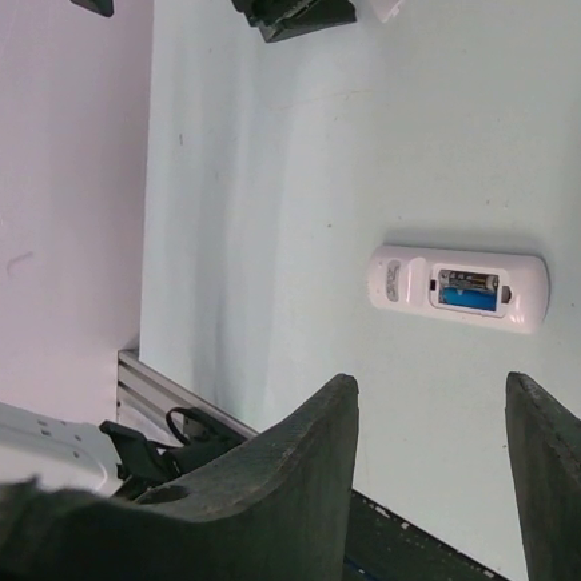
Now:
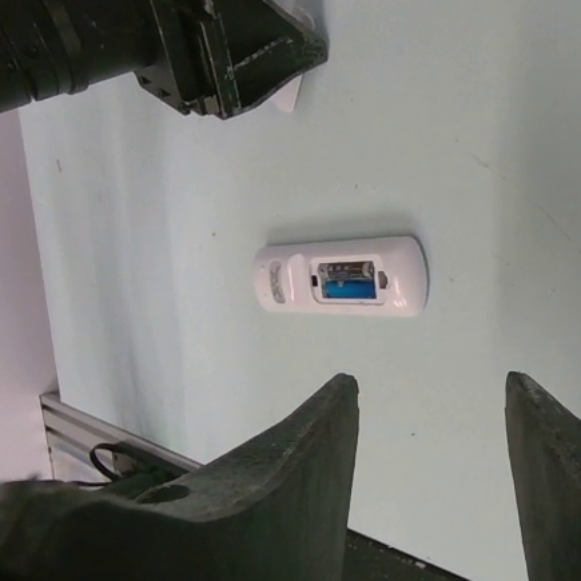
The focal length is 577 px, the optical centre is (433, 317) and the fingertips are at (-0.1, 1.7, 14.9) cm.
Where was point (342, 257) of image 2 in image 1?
[466, 267]
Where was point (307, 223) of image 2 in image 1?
[432, 229]
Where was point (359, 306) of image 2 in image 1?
[476, 316]
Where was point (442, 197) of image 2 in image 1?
[578, 225]
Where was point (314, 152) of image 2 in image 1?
[450, 164]
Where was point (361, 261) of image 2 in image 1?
[486, 273]
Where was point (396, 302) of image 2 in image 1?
[513, 317]
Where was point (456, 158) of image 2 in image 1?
out of view
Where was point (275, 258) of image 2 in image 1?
[395, 258]
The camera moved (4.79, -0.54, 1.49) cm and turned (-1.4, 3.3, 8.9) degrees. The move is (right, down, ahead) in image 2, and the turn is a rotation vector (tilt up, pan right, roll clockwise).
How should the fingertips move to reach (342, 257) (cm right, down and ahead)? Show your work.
Same point in image 1: (466, 267)
Lens distortion: small
With the camera's turn undone = (466, 267) rotated by (1.4, -3.3, -8.9) degrees = (424, 251)
Shift in x = 424 - 342 = 82 px
Pixels from centre = 424 - 433 = -9 px
Depth = (focal length * move right - pixels from centre * move ahead) / shift = (577 * 4.79 - (-9) * 1.49) / 82 = (2763.83 - (-13.41)) / 82 = 2777.24 / 82 = 33.9 cm
Right of the camera = (x - centre x) * depth / focal length = (342 - 433) * 33.9 / 577 = -5.3 cm
Down from the camera = (y - centre y) * depth / focal length = (257 - 317) * 33.9 / 577 = -3.5 cm
From the fingertips = (right, down, depth) - fingertips = (-5.3, -3.5, 33.9) - (-0.1, 1.7, 14.9) = (-5.2, -5.2, 19.0) cm
Would closing now pinch that exact spot? no
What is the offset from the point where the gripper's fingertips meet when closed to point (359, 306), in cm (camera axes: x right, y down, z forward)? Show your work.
Same point in image 1: (476, 316)
Lens distortion: small
With the camera's turn undone = (476, 316) rotated by (1.4, -3.3, -8.9) degrees = (441, 298)
Shift in x = 441 - 359 = 82 px
Pixels from centre = 441 - 433 = 8 px
Depth = (focal length * move right - pixels from centre * move ahead) / shift = (577 * 4.79 - 8 * 1.49) / 82 = (2763.83 - 11.92) / 82 = 2751.91 / 82 = 33.6 cm
Right of the camera = (x - centre x) * depth / focal length = (359 - 433) * 33.6 / 577 = -4.3 cm
Down from the camera = (y - centre y) * depth / focal length = (306 - 317) * 33.6 / 577 = -0.6 cm
From the fingertips = (right, down, depth) - fingertips = (-4.3, -0.6, 33.6) - (-0.1, 1.7, 14.9) = (-4.2, -2.3, 18.7) cm
Would closing now pinch that exact spot? no
